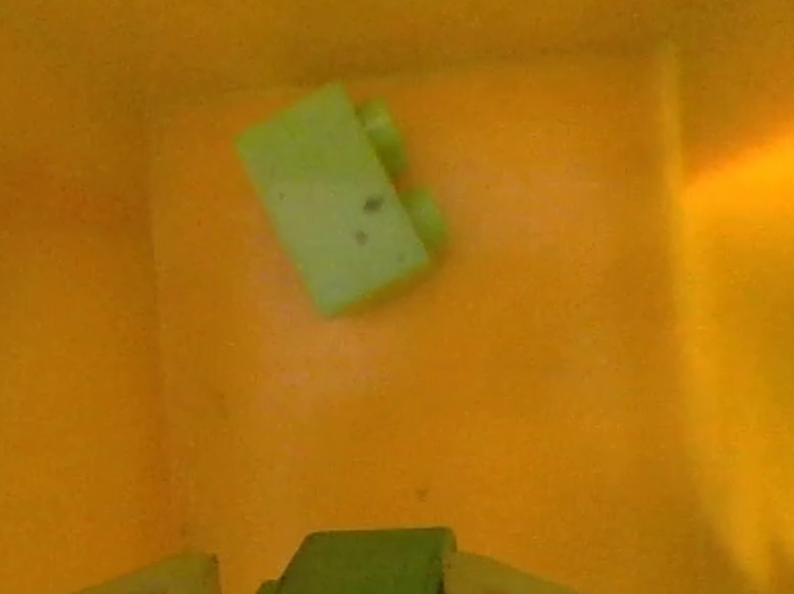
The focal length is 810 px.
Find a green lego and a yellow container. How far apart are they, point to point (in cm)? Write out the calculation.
Green lego: at (321, 159), depth: about 12.1 cm
Yellow container: at (669, 385), depth: about 14.1 cm
Difference across the image: about 7.1 cm
Depth difference = 14.1 - 12.1 = 2.0 cm
Distance = sqrt(difference across the image^2 + depth difference^2) = sqrt(7.1^2 + 2.0^2) = 7.4 cm
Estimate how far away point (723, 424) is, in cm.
13.3
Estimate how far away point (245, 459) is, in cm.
15.5
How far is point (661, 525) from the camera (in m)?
0.141
